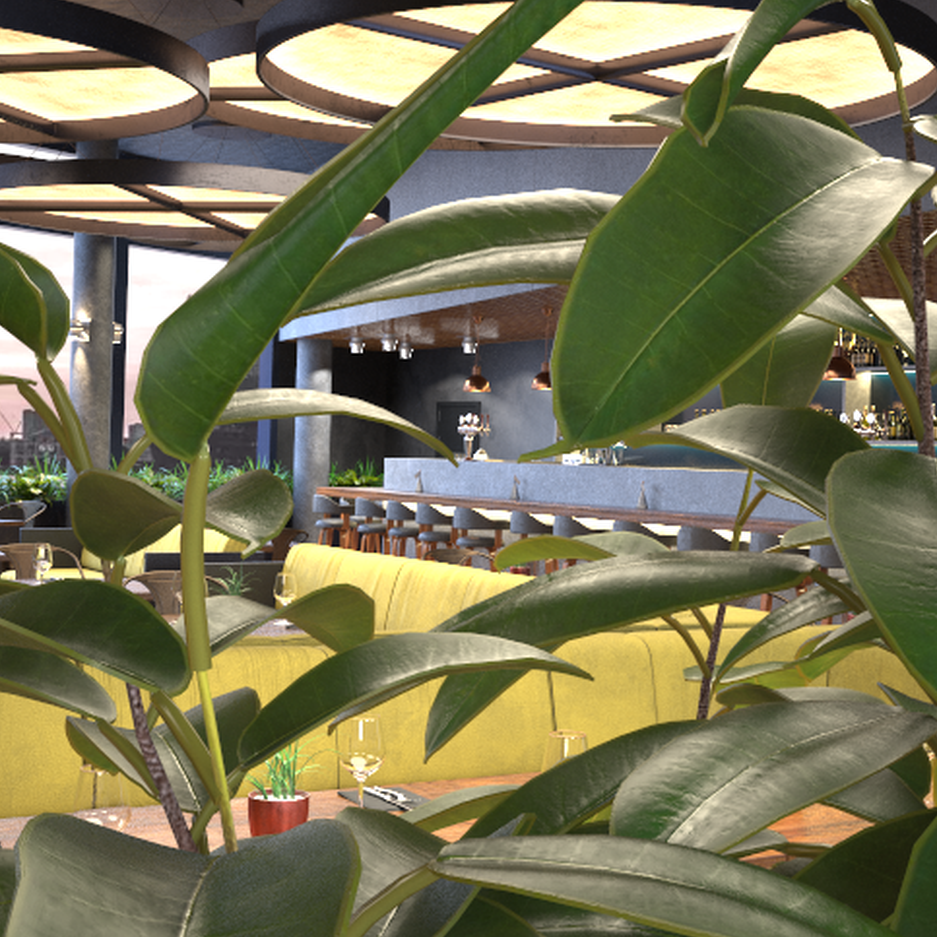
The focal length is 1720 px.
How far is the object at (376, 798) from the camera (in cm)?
361.7
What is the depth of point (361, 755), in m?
3.405
